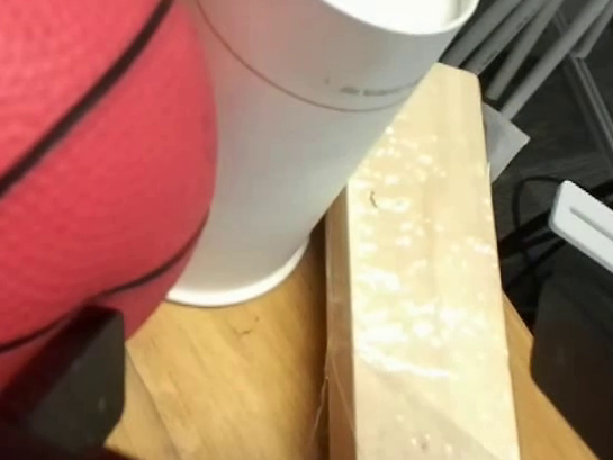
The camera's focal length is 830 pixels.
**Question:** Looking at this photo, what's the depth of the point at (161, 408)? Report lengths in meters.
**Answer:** Roughly 0.224 m.

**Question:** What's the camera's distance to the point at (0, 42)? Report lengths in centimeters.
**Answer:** 10.9 cm from the camera.

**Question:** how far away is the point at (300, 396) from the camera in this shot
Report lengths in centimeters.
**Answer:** The point at (300, 396) sits about 24.8 cm away.

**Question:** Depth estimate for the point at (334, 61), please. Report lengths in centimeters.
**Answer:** 17.0 cm.

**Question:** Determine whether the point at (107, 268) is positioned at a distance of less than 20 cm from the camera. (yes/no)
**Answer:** Yes

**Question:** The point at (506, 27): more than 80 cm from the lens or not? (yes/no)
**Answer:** Yes

